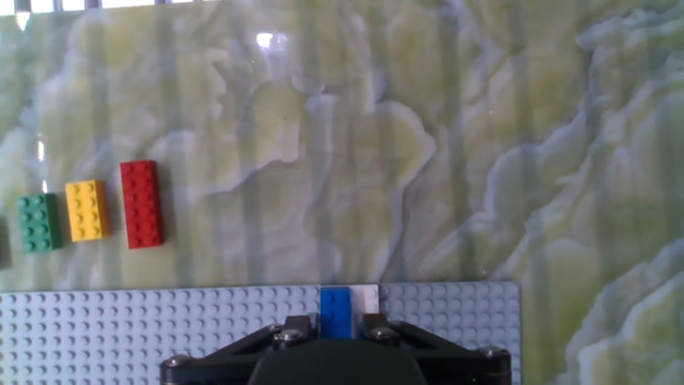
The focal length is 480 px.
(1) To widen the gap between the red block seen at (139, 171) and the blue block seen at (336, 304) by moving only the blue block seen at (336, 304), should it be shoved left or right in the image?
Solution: right
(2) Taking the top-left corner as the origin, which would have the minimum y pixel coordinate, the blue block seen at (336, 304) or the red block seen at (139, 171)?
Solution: the red block
